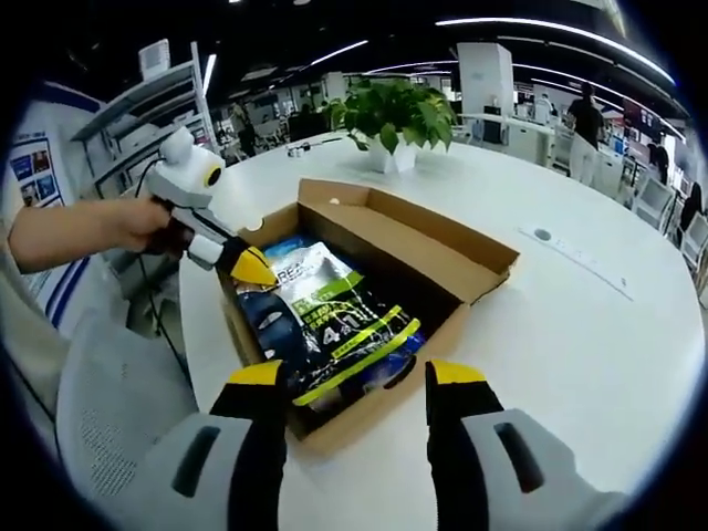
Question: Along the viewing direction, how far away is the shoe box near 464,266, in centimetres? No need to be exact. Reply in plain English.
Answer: In this image, the depth of the shoe box near 464,266 is roughly 26 cm.

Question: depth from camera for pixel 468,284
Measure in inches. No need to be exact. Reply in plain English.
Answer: Seen from the camera, pixel 468,284 lies at a depth of 8 in.

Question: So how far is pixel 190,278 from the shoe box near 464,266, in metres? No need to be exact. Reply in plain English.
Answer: A straight line from pixel 190,278 to the shoe box near 464,266 would be 0.49 m long.

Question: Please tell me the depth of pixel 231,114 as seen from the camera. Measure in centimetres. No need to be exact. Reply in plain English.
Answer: From the lens, pixel 231,114 is about 465 cm away.

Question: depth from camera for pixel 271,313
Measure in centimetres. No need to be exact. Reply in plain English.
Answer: The camera is separated from pixel 271,313 by 21 cm.

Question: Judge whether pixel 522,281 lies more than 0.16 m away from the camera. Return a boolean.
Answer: true

